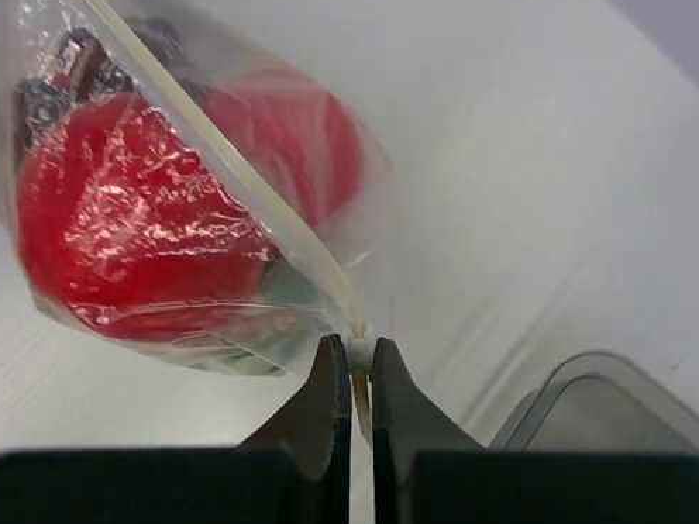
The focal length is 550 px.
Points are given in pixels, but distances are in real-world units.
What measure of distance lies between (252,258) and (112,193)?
43mm

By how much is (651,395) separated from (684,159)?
9.67 inches

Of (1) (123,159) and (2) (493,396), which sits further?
(2) (493,396)

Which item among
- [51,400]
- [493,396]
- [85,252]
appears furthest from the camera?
[493,396]

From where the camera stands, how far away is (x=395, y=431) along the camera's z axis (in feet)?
0.273

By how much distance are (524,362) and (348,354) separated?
0.324 m

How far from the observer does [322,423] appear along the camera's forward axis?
0.088 metres

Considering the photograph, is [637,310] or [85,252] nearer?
[85,252]

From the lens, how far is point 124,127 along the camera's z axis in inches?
6.33

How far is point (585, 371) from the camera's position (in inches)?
13.12

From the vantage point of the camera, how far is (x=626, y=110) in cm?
47.5

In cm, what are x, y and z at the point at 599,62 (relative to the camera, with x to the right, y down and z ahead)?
(22.0, -17.5, 48.0)

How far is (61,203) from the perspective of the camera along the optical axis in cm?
15.5

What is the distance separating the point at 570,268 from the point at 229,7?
1.115 feet

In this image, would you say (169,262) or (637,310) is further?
(637,310)

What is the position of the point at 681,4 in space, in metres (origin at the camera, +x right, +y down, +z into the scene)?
(0.275, -0.213, 0.450)

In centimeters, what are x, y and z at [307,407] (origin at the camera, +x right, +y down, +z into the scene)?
(-0.7, 2.5, 9.5)

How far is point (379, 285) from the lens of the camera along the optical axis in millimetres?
411

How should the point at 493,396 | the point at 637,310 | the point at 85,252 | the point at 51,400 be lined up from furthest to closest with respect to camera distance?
the point at 637,310 > the point at 493,396 > the point at 51,400 > the point at 85,252

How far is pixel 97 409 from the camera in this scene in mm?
368

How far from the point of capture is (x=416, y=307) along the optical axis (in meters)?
0.413

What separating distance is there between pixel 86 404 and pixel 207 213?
27.2cm

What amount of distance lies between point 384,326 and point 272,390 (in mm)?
92
